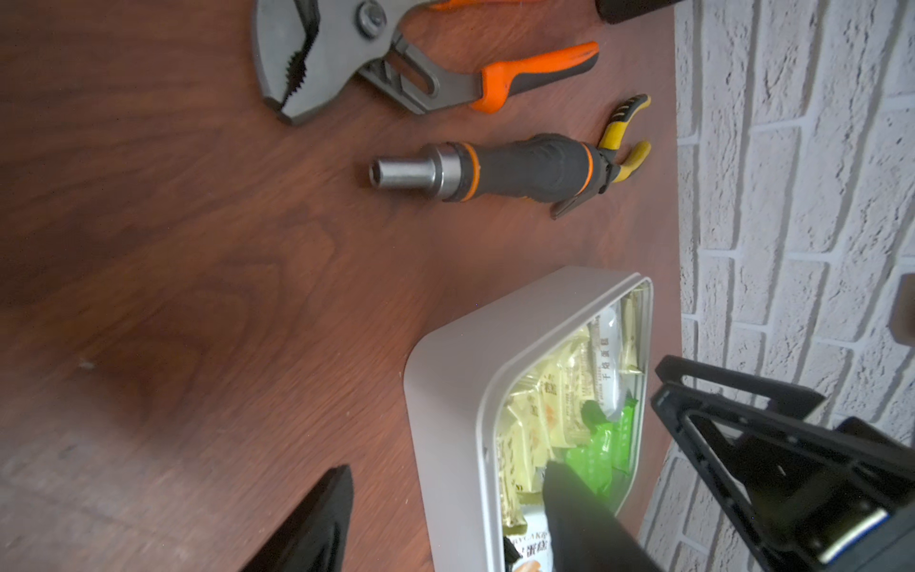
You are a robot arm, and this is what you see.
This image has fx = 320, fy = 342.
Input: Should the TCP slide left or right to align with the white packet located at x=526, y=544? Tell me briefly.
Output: Pretty sure it's right.
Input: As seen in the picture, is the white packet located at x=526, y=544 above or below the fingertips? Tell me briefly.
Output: The white packet located at x=526, y=544 appears below the fingertips in the picture.
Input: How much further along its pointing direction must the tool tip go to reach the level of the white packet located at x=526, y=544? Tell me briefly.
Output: Still 4.0 centimetres.
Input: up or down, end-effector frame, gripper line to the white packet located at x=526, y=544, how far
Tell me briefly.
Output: 11.6 centimetres down in the wrist view.
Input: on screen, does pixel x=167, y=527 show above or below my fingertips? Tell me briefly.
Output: Pixel x=167, y=527 appears below the fingertips in the picture.
